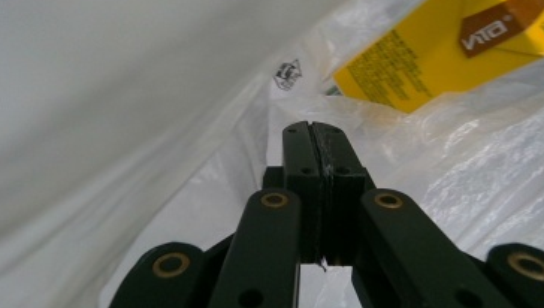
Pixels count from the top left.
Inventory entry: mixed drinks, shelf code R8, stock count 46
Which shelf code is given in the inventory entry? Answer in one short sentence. The shelf code is R8.
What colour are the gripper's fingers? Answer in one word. Black
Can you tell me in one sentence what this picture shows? A closed robot gripper is seen over whitish, see-through plastic, with a printed carton near the top right corner.
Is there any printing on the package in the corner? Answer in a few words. Yes, there is.
Calculate the distance from the spot at pixel 422,236 to the carton at 468,33. 9.2 centimetres.
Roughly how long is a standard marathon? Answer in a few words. About 42 kilometres
